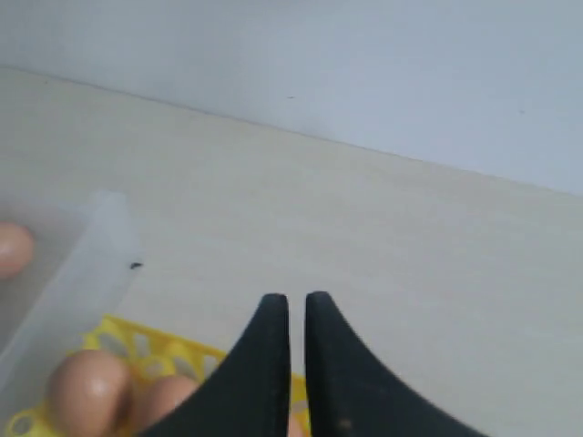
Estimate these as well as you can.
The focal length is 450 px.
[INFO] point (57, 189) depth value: 39 centimeters.
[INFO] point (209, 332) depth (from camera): 32 centimeters.
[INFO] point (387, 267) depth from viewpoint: 37 centimeters.
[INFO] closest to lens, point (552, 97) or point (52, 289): Point (52, 289).
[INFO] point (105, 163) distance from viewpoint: 42 centimeters.
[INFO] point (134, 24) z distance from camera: 43 centimeters.
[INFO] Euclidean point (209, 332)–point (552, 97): 34 centimeters.
